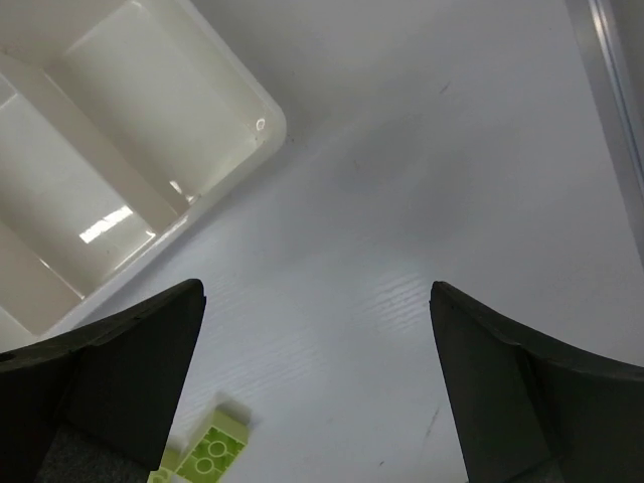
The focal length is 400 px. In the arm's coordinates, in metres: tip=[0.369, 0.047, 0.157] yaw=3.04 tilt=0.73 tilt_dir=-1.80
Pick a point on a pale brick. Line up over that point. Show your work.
Pale brick: at (212, 449)
Spot straight below the gripper: (300, 236)
Error right in the picture ≈ -0.066 m
Error up in the picture ≈ -0.153 m
Picture right, in the arm's axes = (cos(yaw), sin(yaw)) = (cos(3.04), sin(3.04)) = (-0.995, 0.101)
Picture up, in the arm's axes = (-sin(yaw), cos(yaw)) = (-0.101, -0.995)
Move = error right * picture right + error up * picture up = -0.066 * (-0.995, 0.101) + (-0.153) * (-0.101, -0.995) = (0.081, 0.146) m
Target = tip + move = (0.369, 0.047) + (0.081, 0.146) = (0.450, 0.193) m
Distance to move = sqrt(0.081^2 + 0.146^2) = 0.167 m
Lined up before moving (within 0.02 m)? 0.167 >= 0.02, so no
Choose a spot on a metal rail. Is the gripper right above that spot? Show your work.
Metal rail: at (608, 102)
Spot straight below the gripper: (300, 236)
Error right in the picture ≈ 0.247 m
Error up in the picture ≈ 0.105 m
Picture right, in the arm's axes = (cos(yaw), sin(yaw)) = (cos(3.04), sin(3.04)) = (-0.995, 0.101)
Picture up, in the arm's axes = (-sin(yaw), cos(yaw)) = (-0.101, -0.995)
Move = error right * picture right + error up * picture up = 0.247 * (-0.995, 0.101) + 0.105 * (-0.101, -0.995) = (-0.256, -0.080) m
Target = tip + move = (0.369, 0.047) + (-0.256, -0.080) = (0.113, -0.033) m
Distance to move = sqrt((-0.256)^2 + (-0.080)^2) = 0.268 m
Lined up (within 0.02 m)? 0.268 >= 0.02, so no
